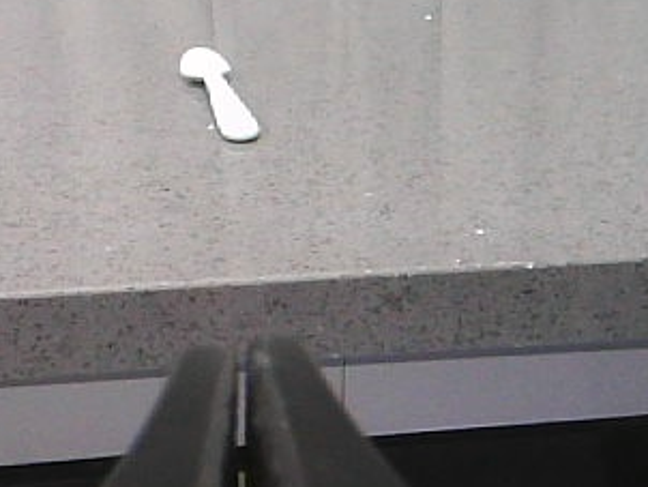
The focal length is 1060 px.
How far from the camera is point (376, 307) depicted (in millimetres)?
452

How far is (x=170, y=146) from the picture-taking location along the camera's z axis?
0.583m

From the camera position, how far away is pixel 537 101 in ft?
2.138

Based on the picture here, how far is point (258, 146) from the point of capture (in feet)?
1.913

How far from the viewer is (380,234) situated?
1.567 ft

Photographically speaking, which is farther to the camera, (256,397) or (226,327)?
(226,327)

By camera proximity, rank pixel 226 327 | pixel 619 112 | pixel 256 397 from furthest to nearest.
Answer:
pixel 619 112 > pixel 226 327 > pixel 256 397

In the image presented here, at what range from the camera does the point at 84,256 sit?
45.7 cm

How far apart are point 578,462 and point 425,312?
0.119 meters

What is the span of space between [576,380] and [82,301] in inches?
8.64

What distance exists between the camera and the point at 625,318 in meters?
0.471

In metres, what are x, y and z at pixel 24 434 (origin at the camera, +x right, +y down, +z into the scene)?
(-0.128, 0.082, 0.463)

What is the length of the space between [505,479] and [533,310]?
0.316 ft

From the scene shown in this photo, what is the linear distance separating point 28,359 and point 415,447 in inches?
7.00

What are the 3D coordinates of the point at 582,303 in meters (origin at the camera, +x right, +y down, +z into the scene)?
(0.107, 0.024, 0.464)

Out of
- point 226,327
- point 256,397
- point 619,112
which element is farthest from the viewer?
point 619,112

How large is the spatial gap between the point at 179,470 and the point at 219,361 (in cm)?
2.3

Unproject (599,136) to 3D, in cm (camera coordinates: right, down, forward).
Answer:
(14.9, -5.9, 59.7)

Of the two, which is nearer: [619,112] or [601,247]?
[601,247]

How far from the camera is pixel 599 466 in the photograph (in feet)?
1.707

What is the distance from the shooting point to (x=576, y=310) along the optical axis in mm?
466

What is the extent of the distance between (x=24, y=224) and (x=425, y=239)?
0.181 metres
